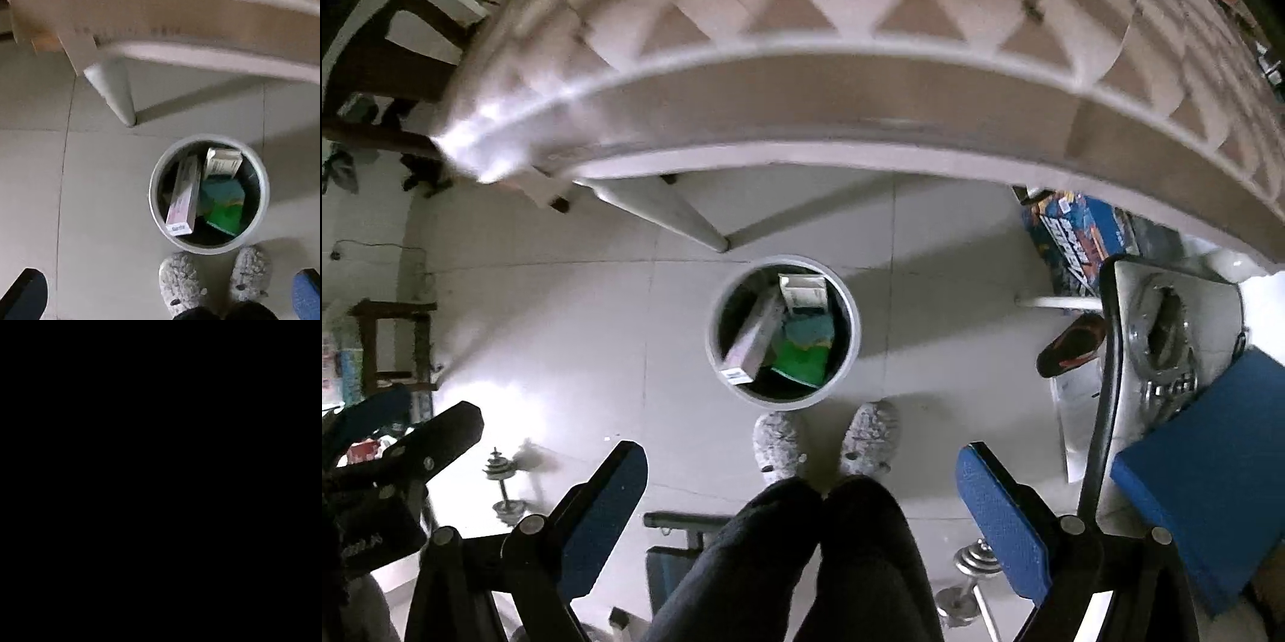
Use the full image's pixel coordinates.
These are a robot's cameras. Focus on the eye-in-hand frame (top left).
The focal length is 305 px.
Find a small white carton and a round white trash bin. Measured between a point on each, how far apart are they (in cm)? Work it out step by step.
Small white carton: at (222, 162), depth ≈ 61.0 cm
Round white trash bin: at (160, 213), depth ≈ 59.7 cm
Difference in the image plane ≈ 16.2 cm
Depth difference = 61.0 - 59.7 = 1.3 cm
Total distance = sqrt(difference in the image plane^2 + depth difference^2) = sqrt(16.2^2 + 1.3^2) = 16.3 cm
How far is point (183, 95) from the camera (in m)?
0.875
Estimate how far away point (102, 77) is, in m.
0.406
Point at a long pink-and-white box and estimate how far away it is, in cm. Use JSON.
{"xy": [184, 199], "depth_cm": 58.1}
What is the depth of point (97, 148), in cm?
85.9
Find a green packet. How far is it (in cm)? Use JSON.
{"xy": [223, 213], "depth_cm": 60.6}
